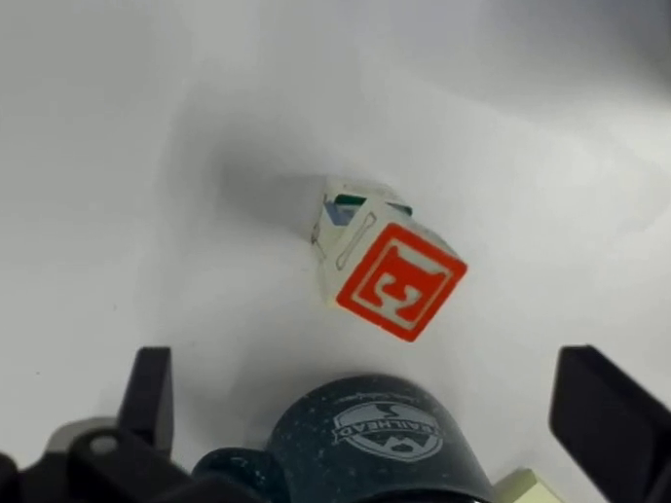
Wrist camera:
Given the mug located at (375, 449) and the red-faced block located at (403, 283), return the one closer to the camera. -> That would be the red-faced block.
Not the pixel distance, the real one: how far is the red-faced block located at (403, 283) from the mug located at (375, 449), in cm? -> The distance is about 8.4 cm.
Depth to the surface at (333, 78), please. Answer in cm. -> 28.5 cm, roughly.
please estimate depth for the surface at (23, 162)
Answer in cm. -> It's roughly 27.5 cm from the lens.
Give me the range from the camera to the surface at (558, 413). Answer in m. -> The camera is 0.168 m from the surface at (558, 413).
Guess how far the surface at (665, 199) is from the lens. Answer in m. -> I'd say 0.327 m.
